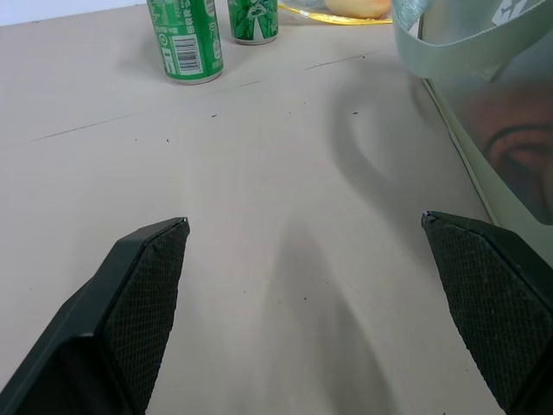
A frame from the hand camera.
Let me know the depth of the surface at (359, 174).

~207 mm

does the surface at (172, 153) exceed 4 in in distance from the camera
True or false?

true

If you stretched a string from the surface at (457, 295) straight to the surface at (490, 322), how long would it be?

~13 mm

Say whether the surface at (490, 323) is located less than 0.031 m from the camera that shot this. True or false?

false

